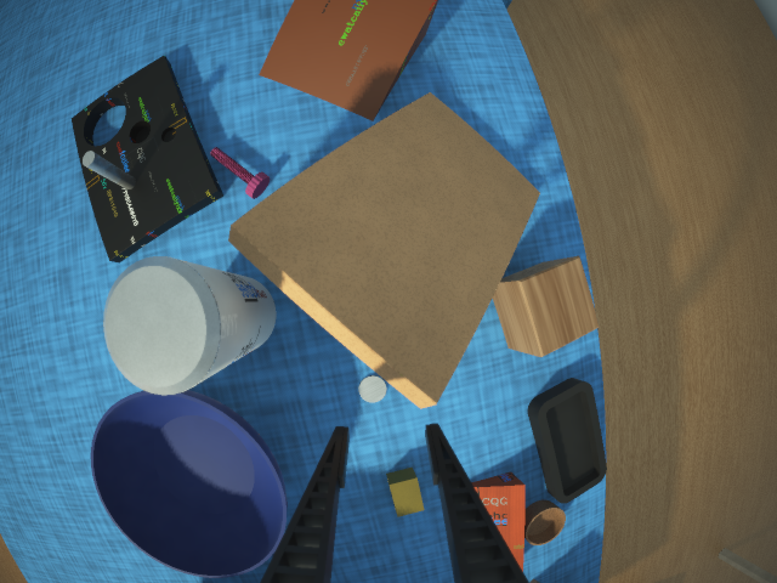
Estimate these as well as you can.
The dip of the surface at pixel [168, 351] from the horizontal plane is 0°.
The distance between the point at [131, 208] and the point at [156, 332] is 16.7 cm.
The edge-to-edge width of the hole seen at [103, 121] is 4.5 cm.
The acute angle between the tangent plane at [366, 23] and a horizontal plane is 28°.
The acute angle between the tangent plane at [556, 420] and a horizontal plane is 0°.
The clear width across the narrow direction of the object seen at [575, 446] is 4.1 cm.
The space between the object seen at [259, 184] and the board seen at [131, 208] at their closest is 0.4 cm.
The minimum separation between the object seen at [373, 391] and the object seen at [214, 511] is 7.5 cm.
